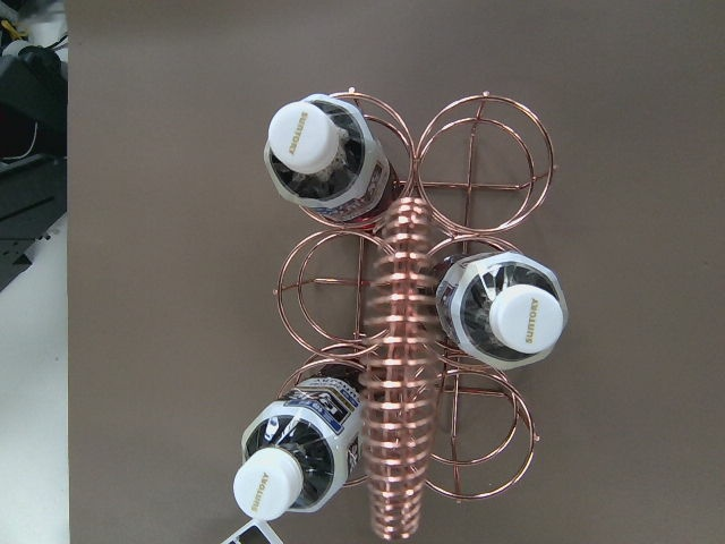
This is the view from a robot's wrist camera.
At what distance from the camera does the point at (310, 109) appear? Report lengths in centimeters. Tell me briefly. Along the camera's viewing axis, the point at (310, 109) is 26.8 cm out.
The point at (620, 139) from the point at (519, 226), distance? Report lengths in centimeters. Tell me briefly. Measured point to point, the point at (620, 139) and the point at (519, 226) are 10.7 cm apart.
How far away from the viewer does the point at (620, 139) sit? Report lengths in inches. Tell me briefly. Seen from the camera, the point at (620, 139) lies at a depth of 17.2 in.
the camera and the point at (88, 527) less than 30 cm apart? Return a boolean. False
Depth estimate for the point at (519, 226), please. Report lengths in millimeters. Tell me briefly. In camera coordinates, the point at (519, 226) has a depth of 450 mm.
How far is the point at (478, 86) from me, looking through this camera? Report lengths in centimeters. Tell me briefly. The camera is separated from the point at (478, 86) by 44.9 cm.
